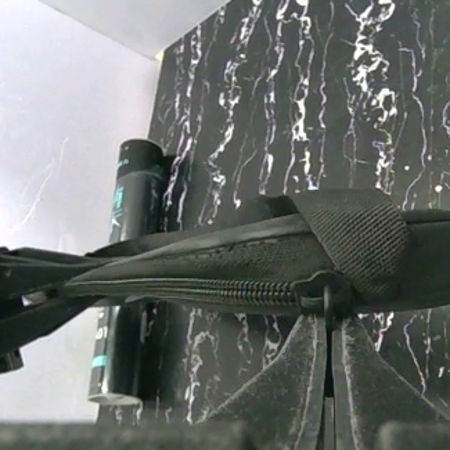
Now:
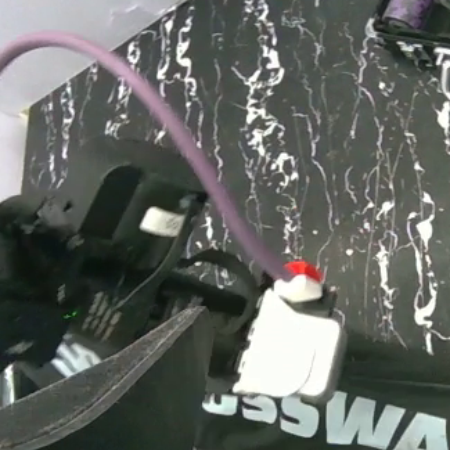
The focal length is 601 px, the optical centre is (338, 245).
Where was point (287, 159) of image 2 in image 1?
[388, 95]
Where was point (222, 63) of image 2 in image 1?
[337, 0]
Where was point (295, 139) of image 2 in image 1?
[398, 74]
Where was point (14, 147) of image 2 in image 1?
[147, 87]
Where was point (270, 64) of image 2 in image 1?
out of view
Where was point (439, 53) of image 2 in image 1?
out of view
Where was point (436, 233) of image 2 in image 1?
out of view
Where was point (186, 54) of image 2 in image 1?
out of view
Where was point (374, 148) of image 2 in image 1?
out of view
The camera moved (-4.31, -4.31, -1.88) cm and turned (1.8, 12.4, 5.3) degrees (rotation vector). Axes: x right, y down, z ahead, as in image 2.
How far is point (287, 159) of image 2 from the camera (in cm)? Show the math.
In image 1: (388, 95)
Lens distortion: small
Corrected for the turn = (388, 95) rotated by (-1.8, -12.4, -5.3) degrees = (244, 116)
Shift in x = 244 - 287 = -43 px
Pixels from centre = 244 - 338 = -94 px
Depth = (focal length × move right - pixels from centre × move ahead) / shift = (601 × (-4.31) - (-94) × (-1.88)) / (-43) = (-2590.31 - 176.72) / (-43) = -2767.03 / (-43) = 64.3 cm
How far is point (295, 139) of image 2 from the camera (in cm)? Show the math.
In image 1: (398, 74)
Lens distortion: small
Corrected for the turn = (398, 74) rotated by (-1.8, -12.4, -5.3) degrees = (252, 95)
Shift in y = 95 - 139 = -44 px
Pixels from centre = 95 - 245 = -150 px
Depth = (focal length × move down - pixels from centre × move ahead) / shift = (601 × (-4.31) - (-150) × (-1.88)) / (-44) = (-2590.31 - 282) / (-44) = -2872.31 / (-44) = 65.3 cm
